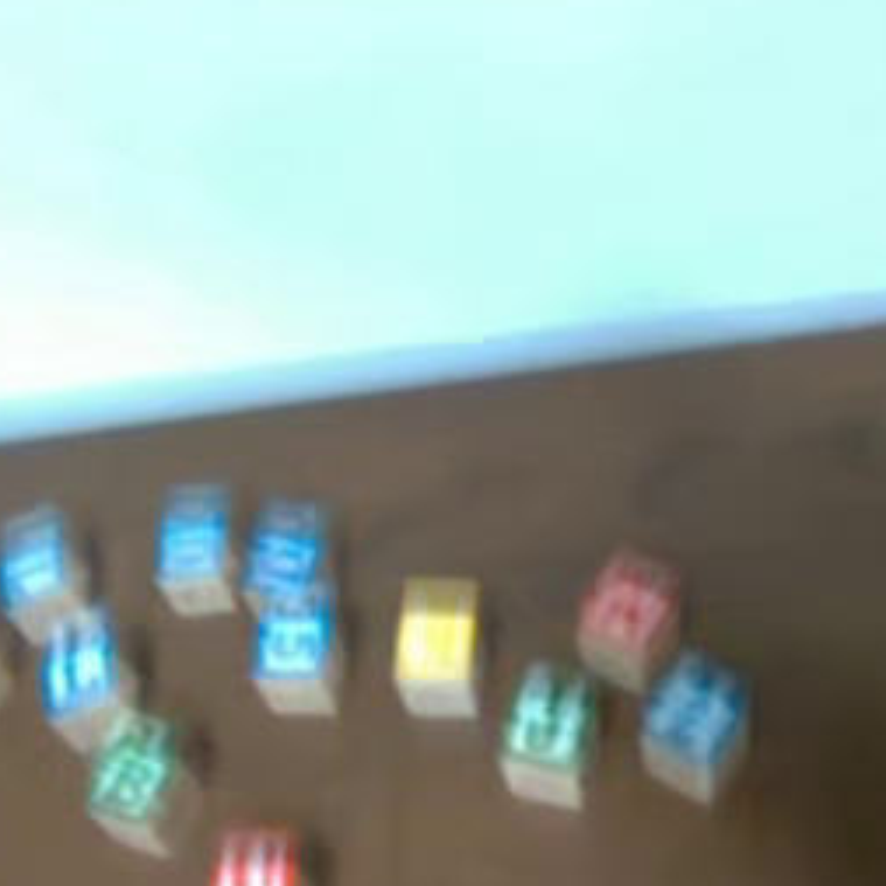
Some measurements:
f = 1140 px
[INFO] estimated width of the block at 698,705: 0.038 metres.
